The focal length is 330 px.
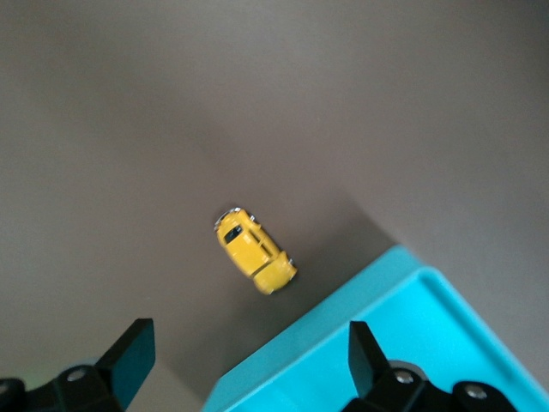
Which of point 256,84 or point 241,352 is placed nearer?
point 256,84

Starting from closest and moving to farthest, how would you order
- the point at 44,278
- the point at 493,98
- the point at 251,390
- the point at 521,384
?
the point at 251,390 < the point at 493,98 < the point at 521,384 < the point at 44,278

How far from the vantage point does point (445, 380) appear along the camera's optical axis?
405 mm

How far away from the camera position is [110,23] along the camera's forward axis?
0.363m

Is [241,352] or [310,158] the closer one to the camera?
[310,158]

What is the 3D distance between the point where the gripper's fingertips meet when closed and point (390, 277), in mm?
187

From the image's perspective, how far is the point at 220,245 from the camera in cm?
40.2

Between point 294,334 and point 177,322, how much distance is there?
0.520 ft

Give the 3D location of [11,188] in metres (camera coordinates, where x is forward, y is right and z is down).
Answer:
(0.413, -0.333, -0.024)

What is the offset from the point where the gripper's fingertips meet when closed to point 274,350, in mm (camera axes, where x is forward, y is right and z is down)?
(210, 8, 102)

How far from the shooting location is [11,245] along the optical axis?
42.9cm

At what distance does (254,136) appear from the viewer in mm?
372

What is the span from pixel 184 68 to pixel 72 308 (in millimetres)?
342

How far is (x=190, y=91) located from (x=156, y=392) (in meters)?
0.397

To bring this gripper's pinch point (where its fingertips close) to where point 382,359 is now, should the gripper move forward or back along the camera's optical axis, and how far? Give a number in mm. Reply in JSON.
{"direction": "back", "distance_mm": 48}

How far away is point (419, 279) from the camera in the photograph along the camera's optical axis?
38.5 cm

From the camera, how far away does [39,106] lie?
1.277 feet

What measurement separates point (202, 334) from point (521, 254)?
0.391 m

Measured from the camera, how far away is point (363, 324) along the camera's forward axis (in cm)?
14.1

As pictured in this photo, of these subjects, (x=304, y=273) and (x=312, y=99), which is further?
(x=304, y=273)

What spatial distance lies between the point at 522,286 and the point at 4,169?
0.634 m

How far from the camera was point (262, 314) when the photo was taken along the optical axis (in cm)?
41.3

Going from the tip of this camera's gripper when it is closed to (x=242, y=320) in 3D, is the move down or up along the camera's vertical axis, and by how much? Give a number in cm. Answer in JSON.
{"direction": "down", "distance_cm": 8.3}

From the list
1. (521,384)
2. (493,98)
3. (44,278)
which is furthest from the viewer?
(44,278)

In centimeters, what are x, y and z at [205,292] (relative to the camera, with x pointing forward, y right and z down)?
(41.5, -8.9, 10.6)

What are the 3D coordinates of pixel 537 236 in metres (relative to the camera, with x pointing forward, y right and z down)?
(0.362, 0.287, 0.032)
